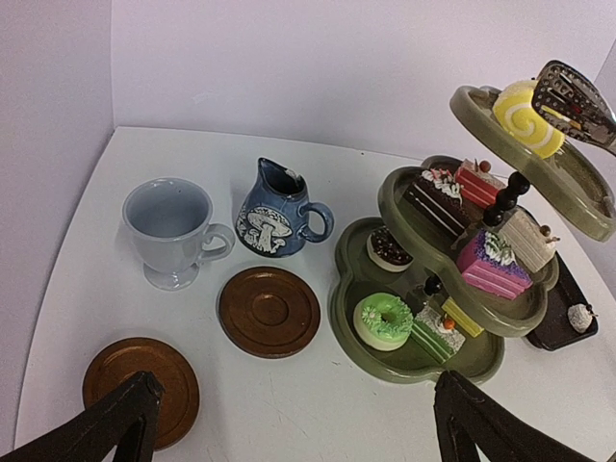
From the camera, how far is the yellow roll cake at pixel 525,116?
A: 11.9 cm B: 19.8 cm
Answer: B
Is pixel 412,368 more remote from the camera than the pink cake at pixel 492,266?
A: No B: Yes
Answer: B
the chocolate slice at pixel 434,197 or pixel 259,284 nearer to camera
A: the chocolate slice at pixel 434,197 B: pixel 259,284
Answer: A
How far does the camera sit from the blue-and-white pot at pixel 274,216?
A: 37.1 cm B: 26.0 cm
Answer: A
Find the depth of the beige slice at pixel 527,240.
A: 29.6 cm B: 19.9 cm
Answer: A
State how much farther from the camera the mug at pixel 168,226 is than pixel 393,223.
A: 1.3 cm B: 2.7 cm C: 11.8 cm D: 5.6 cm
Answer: D
